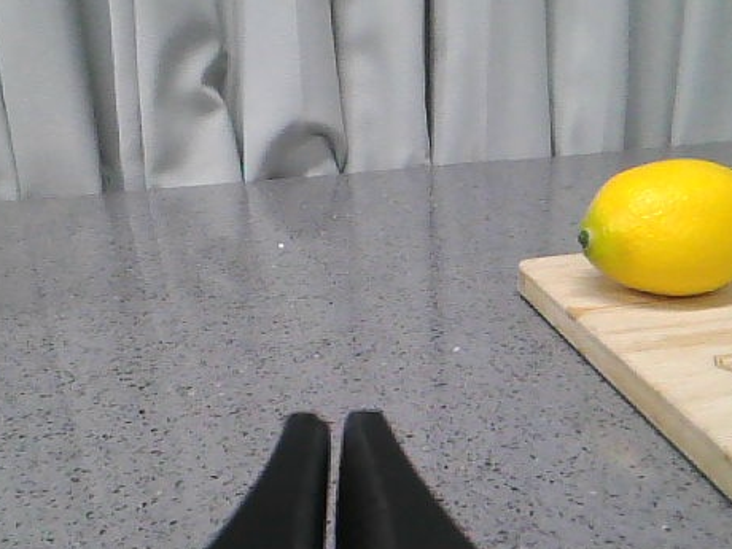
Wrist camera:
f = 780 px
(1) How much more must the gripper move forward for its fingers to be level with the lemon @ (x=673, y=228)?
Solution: 22.4 cm
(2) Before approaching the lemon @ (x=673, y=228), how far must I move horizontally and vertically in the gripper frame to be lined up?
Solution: right 15.0 cm / down 4.1 cm
